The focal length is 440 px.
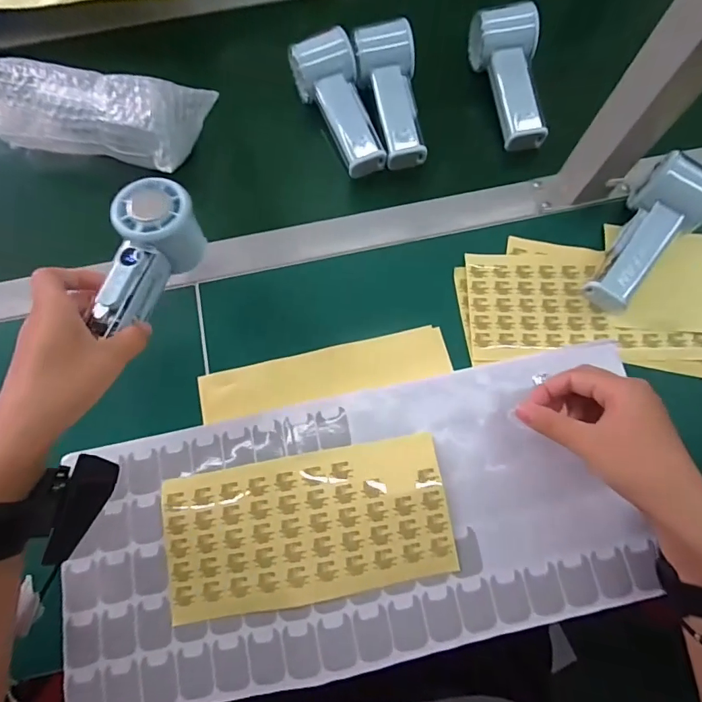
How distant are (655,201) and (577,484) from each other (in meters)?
0.262

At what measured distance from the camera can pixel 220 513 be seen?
345mm

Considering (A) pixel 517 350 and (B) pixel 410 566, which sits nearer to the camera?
(B) pixel 410 566

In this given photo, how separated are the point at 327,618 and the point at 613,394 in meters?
0.258

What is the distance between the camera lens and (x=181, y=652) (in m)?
0.330

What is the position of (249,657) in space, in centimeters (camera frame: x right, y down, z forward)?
(-7.4, 22.3, 32.6)

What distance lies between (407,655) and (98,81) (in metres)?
0.562

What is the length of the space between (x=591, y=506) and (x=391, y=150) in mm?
367

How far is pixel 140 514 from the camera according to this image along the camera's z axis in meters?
0.354

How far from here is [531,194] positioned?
17.53 inches

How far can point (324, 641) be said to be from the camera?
1.057 ft

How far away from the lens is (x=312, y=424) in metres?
0.359

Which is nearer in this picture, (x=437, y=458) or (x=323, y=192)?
(x=437, y=458)

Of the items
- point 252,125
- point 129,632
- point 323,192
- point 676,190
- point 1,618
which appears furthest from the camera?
point 323,192

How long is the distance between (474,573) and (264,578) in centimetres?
15.9

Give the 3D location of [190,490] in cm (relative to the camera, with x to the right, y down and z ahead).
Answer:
(-12.6, 11.0, 35.1)

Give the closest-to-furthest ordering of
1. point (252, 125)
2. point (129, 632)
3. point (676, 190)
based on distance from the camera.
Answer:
point (129, 632) → point (676, 190) → point (252, 125)

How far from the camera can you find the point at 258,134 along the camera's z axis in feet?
2.234

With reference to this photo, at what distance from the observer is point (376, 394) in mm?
375

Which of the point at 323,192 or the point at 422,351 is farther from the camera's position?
the point at 323,192

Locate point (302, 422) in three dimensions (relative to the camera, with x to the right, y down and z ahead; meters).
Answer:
(-0.039, 0.057, 0.359)

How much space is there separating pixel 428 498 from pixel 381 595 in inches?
3.07

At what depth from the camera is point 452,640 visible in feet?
1.076
